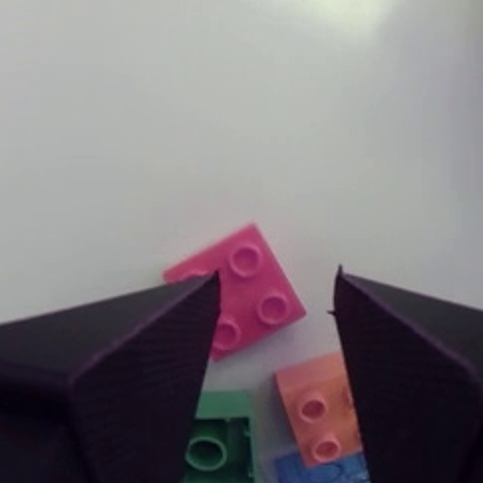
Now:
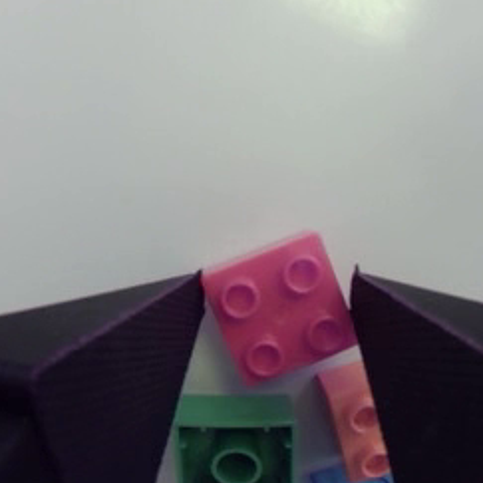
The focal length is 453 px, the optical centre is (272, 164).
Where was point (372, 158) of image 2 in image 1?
[316, 176]
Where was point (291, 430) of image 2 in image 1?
[248, 420]
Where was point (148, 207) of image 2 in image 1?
[119, 227]
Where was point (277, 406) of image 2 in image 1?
[237, 398]
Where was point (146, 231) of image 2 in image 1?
[118, 248]
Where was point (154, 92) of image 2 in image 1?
[120, 125]
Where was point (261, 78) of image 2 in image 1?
[214, 108]
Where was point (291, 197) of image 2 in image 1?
[243, 214]
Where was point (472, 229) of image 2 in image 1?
[412, 237]
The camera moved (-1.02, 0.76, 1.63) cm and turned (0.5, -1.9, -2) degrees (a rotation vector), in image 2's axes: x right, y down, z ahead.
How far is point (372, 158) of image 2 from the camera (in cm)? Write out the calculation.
Match in image 1: (316, 176)
Lens distortion: small
With the camera's turn undone = (316, 176) rotated by (-0.5, 1.9, 2) degrees = (331, 182)
Parallax in x = 331 - 372 = -41 px
Pixels from centre = 331 - 272 = 59 px
Depth = (focal length × move right - pixels from centre × move ahead) / parallax = (453 × (-1.02) - 59 × 1.63) / (-41) = (-462.06 - 96.17) / (-41) = -558.23 / (-41) = 13.6 cm
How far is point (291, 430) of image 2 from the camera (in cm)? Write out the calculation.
Match in image 1: (248, 420)
Lens distortion: too large to triangulate
Depth by eye ≈ 9.9 cm
